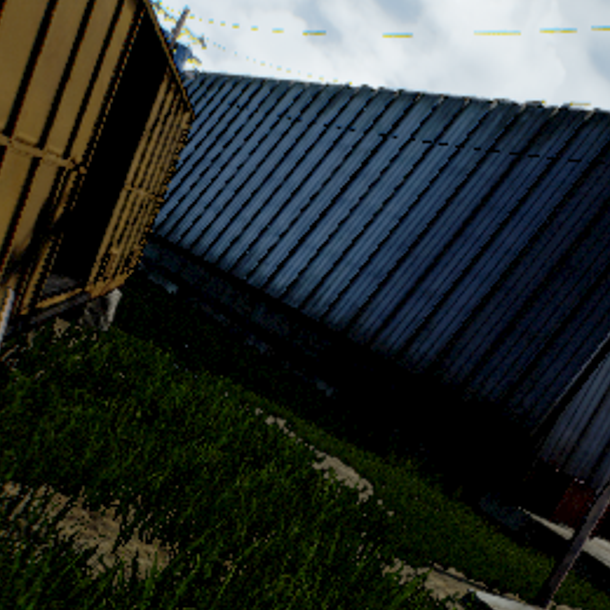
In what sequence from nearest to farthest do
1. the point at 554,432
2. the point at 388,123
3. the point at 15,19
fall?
the point at 15,19
the point at 554,432
the point at 388,123

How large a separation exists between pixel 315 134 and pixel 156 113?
2357cm

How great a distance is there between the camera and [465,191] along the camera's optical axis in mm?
24987

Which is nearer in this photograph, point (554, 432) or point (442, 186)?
point (554, 432)

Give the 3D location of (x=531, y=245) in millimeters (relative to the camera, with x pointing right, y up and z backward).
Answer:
(6456, 1599, -21354)

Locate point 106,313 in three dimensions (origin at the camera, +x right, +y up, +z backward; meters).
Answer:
(-3.42, -0.29, -14.33)

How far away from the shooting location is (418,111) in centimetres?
3008

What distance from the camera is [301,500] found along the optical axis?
826 cm

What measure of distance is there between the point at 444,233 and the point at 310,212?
300 inches

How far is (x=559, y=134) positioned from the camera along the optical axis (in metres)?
23.7

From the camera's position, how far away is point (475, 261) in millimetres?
22473

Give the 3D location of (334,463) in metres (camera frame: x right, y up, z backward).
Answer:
(0.57, -2.91, -13.53)

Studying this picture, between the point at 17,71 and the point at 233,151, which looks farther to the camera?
the point at 233,151

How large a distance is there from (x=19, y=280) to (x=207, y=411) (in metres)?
3.13

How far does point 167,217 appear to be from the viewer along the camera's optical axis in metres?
39.3

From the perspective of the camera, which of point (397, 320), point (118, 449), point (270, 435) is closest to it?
point (118, 449)

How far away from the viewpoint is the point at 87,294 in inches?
427

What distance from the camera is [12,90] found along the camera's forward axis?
5516 millimetres

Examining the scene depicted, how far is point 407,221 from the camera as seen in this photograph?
85.4 ft

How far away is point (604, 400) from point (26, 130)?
16213 millimetres

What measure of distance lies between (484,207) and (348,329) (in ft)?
18.4

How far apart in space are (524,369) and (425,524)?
8.43 metres

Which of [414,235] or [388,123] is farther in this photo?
[388,123]
